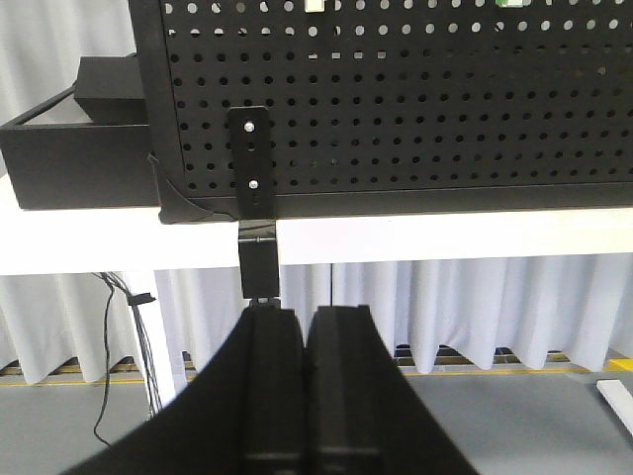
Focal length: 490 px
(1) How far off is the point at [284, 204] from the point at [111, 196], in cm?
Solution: The direct distance between the point at [111, 196] and the point at [284, 204] works out to 15.2 cm.
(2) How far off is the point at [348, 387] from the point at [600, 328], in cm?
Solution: The direct distance between the point at [600, 328] and the point at [348, 387] works out to 150.2 cm.
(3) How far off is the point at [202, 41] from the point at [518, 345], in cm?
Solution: The direct distance between the point at [518, 345] and the point at [202, 41] works out to 135.5 cm.
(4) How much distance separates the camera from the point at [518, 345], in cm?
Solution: Looking through the camera, the point at [518, 345] is about 140.2 cm away.
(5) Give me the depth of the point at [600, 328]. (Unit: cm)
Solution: The camera depth at the point at [600, 328] is 133.1 cm.
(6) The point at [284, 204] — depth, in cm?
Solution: The distance between the lens and the point at [284, 204] is 39.6 cm.
